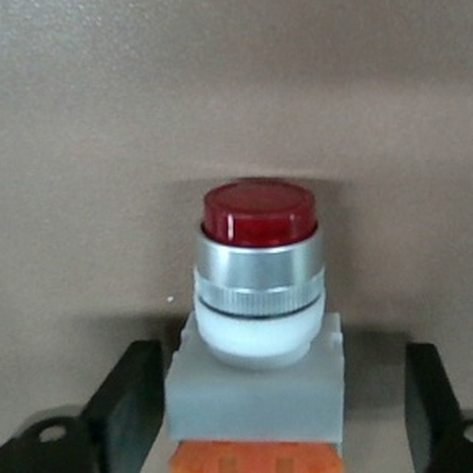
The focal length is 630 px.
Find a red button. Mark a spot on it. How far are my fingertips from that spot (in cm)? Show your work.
Where the fingertips would meet: pixel (281, 394), depth ≈ 16.4 cm
Red button: pixel (248, 212), depth ≈ 12.4 cm
Ahead = object depth - fingertip depth = 12.4 - 16.4 = -4.0 cm
Right of the fingertips ≈ -0.4 cm
Down from the fingertips ≈ -5.1 cm
Straight-line distance = sqrt(ahead^2 + right^2 + down^2) = sqrt((-4.0)^2 + (-0.4)^2 + (-5.1)^2) = 6.5 cm
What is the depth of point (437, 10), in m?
0.136
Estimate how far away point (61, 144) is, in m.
0.143
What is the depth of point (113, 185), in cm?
14.5
